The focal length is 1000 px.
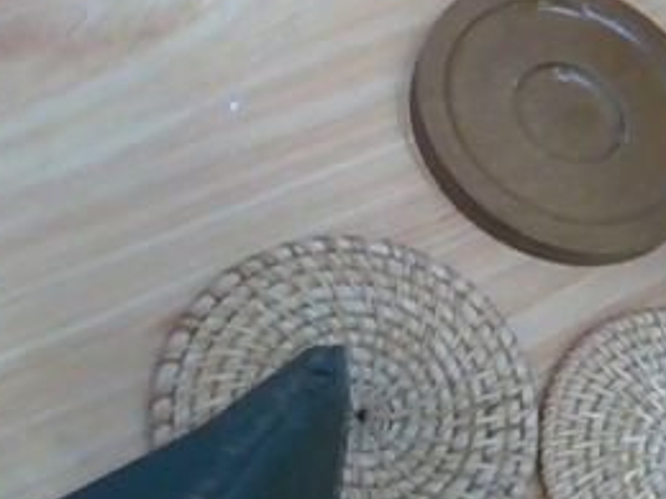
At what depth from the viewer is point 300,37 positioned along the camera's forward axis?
1.109ft

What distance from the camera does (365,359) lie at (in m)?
0.293

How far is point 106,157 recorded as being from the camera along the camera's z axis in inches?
12.11

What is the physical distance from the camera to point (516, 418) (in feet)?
0.957

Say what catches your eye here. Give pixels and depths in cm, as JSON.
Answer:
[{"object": "coasters", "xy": [564, 118], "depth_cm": 33.3}]

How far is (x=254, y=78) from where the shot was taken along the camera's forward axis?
0.328m

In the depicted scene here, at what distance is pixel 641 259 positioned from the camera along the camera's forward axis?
32.3 cm

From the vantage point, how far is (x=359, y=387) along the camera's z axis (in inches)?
11.39

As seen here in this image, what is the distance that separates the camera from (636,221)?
31.8 centimetres

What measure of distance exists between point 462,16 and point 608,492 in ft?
0.543

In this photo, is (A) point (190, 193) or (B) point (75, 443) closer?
(B) point (75, 443)

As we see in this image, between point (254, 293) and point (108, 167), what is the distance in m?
0.057

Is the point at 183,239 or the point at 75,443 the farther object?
the point at 183,239

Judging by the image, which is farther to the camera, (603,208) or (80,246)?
(603,208)

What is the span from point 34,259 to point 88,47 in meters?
0.074

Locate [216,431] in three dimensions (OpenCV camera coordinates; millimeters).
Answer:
(-12, 20, 113)

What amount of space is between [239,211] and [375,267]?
0.043 metres

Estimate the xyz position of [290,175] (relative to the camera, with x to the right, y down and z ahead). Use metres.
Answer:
(-0.012, -0.023, 0.315)
